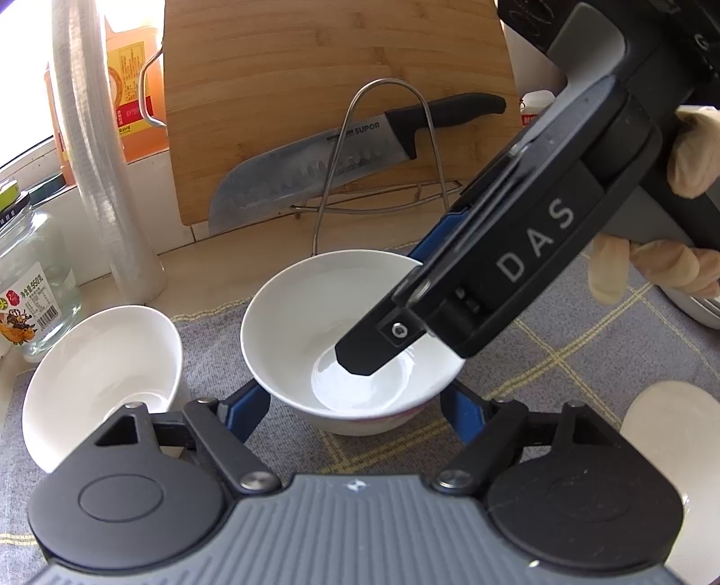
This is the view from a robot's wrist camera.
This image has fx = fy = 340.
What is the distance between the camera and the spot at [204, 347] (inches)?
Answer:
8.3 in.
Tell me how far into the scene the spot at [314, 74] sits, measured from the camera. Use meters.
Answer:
0.232 m.
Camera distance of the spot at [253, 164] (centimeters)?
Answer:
23.5 cm.
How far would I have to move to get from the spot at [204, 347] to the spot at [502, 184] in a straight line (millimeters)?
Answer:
202 mm.
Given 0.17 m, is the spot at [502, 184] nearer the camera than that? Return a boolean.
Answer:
True
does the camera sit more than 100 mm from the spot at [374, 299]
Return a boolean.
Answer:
True
